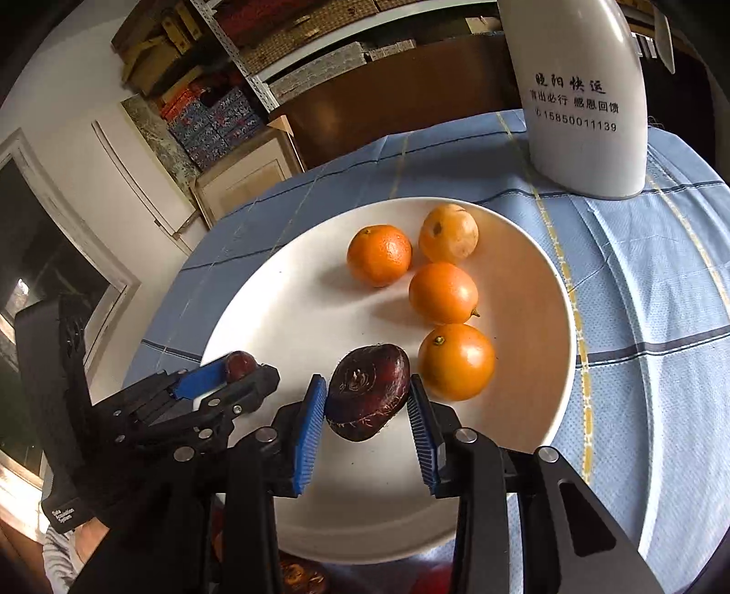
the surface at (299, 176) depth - 0.486 metres
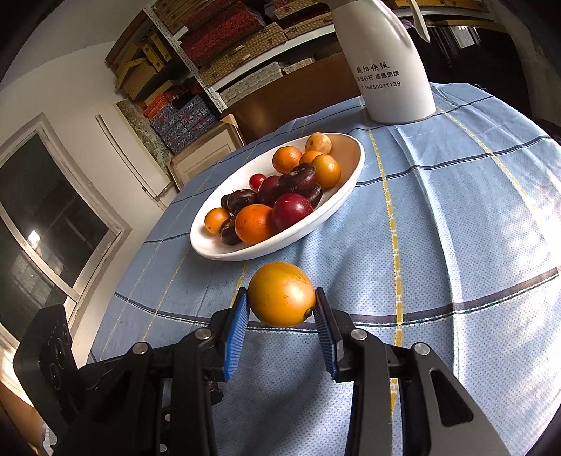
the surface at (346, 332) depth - 0.079 metres
